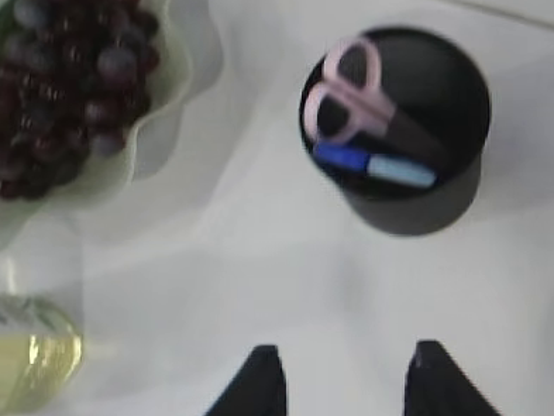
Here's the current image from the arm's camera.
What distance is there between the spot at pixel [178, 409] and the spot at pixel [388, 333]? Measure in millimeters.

125 mm

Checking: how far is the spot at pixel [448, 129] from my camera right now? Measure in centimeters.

32.2 cm

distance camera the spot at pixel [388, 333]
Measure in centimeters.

37.2 cm

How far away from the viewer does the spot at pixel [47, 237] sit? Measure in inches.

17.4 in

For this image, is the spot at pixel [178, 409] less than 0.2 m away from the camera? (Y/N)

N

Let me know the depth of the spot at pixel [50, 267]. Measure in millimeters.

436 mm

